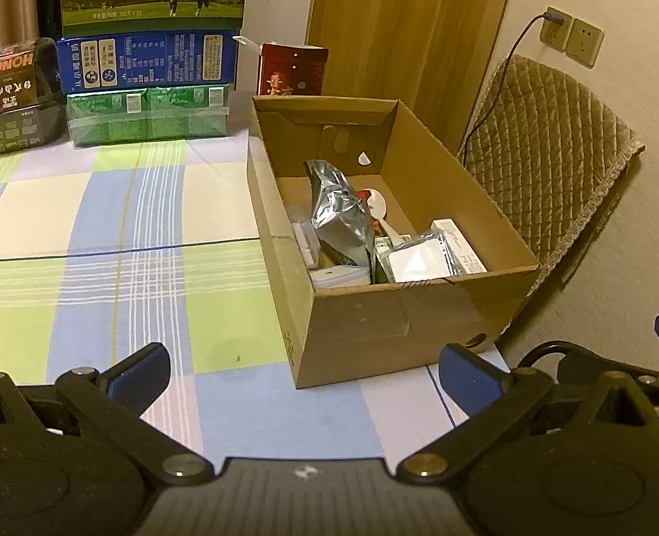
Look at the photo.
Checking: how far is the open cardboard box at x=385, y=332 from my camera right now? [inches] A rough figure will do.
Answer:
From where the picture was taken, the open cardboard box at x=385, y=332 is about 13 in away.
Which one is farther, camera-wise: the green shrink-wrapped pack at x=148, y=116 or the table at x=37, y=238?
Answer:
Depth comparison of the green shrink-wrapped pack at x=148, y=116 and the table at x=37, y=238: the farther is the green shrink-wrapped pack.
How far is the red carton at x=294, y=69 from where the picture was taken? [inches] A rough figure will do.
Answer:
Looking through the camera, the red carton at x=294, y=69 is about 22 in away.
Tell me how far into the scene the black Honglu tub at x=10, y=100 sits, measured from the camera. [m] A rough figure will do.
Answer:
From the viewpoint of this photo, the black Honglu tub at x=10, y=100 is 0.45 m away.
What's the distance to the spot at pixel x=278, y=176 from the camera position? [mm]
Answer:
From where the picture was taken, the spot at pixel x=278, y=176 is about 573 mm away.
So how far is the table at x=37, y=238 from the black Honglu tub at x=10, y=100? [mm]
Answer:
As the crow flies, the table at x=37, y=238 to the black Honglu tub at x=10, y=100 is 257 mm.
